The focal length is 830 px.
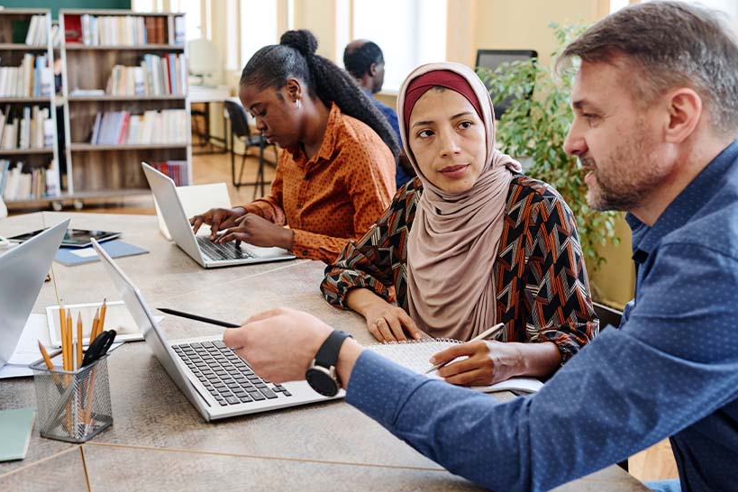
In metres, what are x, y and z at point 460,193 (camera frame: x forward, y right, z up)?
(1.77, 0.19, 0.11)

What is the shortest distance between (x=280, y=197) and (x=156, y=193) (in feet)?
1.75

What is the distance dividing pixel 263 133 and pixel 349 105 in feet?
0.94

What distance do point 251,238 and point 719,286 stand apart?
1584 millimetres

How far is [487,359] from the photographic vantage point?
1341 millimetres

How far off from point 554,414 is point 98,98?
6288mm

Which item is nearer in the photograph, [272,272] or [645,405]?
[645,405]

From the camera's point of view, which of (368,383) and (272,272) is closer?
(368,383)

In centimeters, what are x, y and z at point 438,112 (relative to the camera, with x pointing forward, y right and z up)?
(177, 15, 29)

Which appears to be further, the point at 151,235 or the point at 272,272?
the point at 151,235

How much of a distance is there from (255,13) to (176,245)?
846 cm

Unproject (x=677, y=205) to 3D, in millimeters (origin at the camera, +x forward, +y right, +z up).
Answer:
(1048, 387, 50)

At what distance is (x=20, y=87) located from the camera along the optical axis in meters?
6.34

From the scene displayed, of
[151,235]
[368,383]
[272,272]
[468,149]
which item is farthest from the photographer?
[151,235]

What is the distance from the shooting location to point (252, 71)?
2.51 metres

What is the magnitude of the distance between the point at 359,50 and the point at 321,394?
3601 millimetres

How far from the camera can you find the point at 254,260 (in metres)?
2.27

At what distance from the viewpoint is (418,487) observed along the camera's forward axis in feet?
3.44

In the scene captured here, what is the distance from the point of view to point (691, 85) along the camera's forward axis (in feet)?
3.26

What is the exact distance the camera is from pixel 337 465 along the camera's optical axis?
1.10m

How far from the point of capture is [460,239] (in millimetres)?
1790

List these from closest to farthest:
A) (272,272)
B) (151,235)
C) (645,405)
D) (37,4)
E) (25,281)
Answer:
(645,405), (25,281), (272,272), (151,235), (37,4)

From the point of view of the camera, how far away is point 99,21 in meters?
6.53
